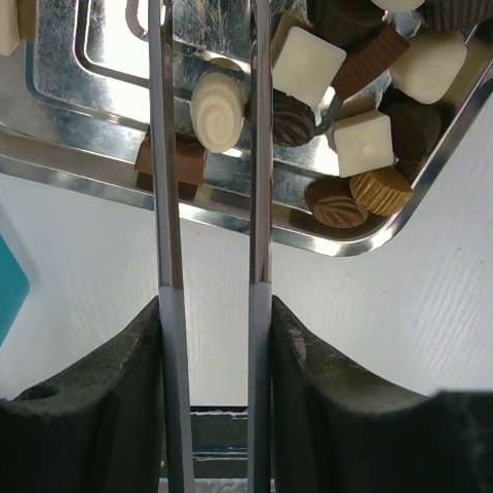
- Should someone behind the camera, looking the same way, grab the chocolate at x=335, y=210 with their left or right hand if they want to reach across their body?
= left
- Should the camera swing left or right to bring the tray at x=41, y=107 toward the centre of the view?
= left
